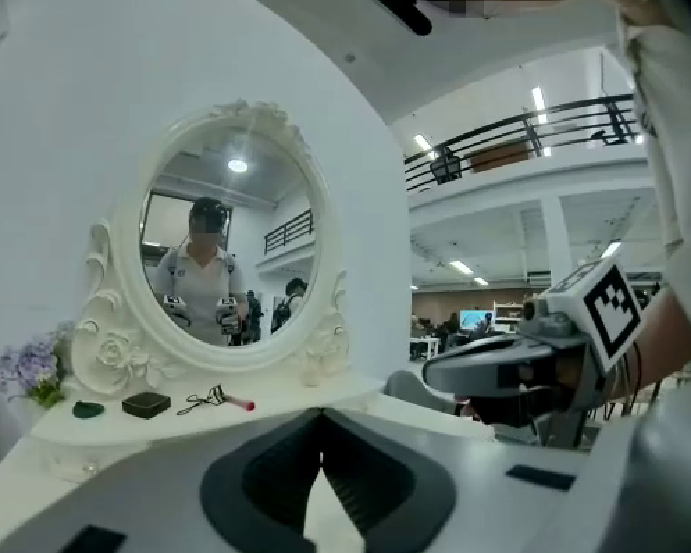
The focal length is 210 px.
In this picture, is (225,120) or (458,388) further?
(225,120)

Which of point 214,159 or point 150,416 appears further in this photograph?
point 214,159

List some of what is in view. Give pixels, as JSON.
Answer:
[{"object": "oval mirror", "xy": [230, 253]}]

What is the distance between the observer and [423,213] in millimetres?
2891

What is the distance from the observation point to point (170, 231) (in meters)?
0.34

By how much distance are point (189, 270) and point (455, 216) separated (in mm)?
2936

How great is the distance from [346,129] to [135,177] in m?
0.75

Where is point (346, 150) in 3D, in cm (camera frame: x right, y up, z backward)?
(1.5, 47.7, -75.1)

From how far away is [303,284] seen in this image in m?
0.58

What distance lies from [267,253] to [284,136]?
34.2 cm

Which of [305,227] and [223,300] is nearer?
[223,300]

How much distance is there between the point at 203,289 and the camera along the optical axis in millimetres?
388

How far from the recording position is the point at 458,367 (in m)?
0.15

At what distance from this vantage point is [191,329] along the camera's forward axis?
348mm

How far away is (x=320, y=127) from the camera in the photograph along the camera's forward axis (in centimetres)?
65.9

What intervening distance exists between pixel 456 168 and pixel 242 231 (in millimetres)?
3336

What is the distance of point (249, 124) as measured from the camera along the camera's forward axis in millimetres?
467

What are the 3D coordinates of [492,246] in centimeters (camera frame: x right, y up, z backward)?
(268.7, 59.5, -353.5)
